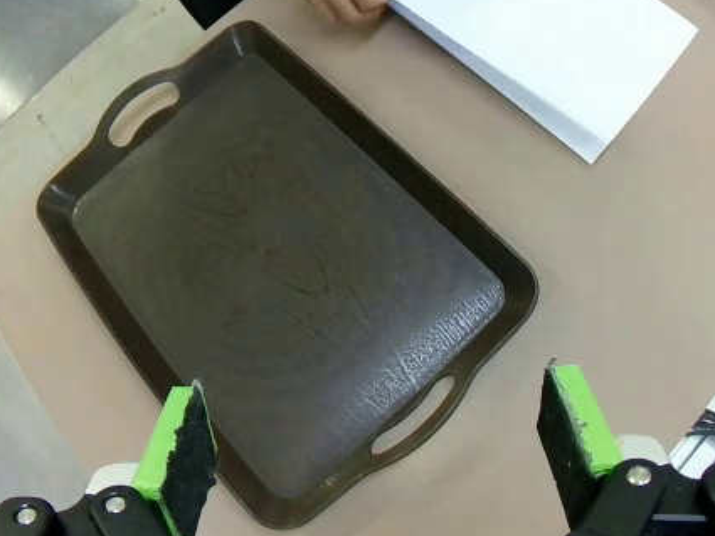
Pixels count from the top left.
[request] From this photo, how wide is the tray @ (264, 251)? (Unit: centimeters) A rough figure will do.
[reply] 29 centimeters.
